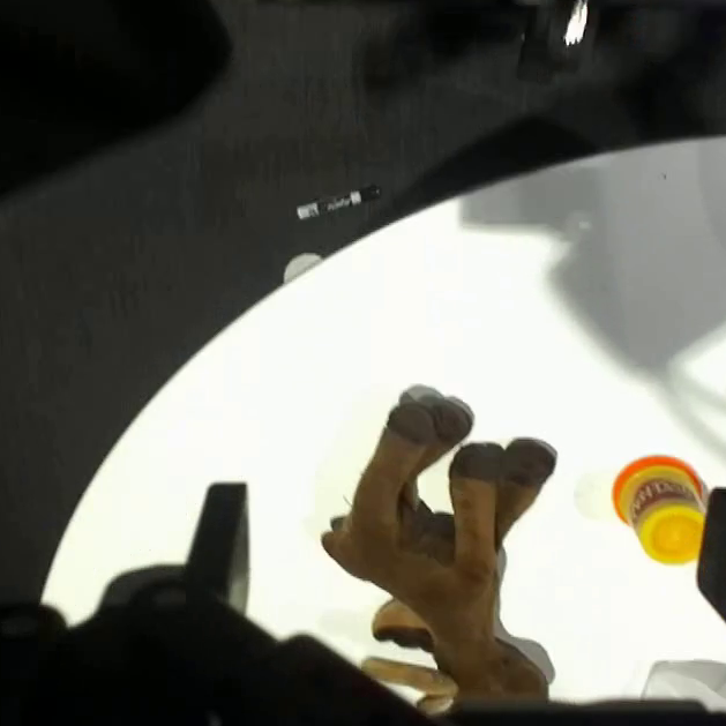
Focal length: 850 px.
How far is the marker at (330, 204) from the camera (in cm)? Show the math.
Actual size ~ 13.0 cm
Edges: (295, 214), (380, 191)
Apparent size = sqrt((380 - 295)**2 + (214 - 191)**2) = 88 px
Distance = focal length * actual size / apparent size = 850 * 13.0 / 88 = 125.6 cm
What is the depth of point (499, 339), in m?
0.501
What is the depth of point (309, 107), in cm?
120.2
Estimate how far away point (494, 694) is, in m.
0.529
